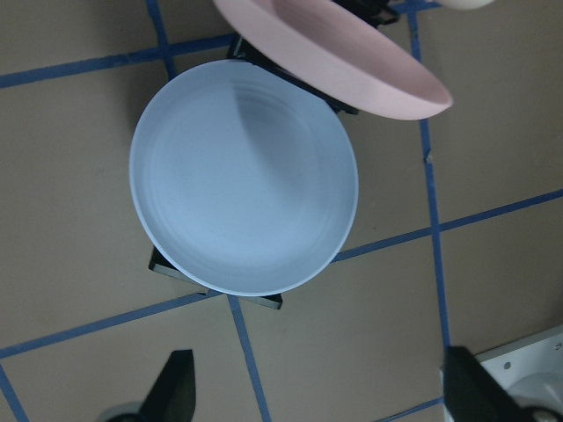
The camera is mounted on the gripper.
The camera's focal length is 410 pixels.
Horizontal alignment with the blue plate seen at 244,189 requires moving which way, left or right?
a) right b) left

b) left

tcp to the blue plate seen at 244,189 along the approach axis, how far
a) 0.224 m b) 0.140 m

a) 0.224 m

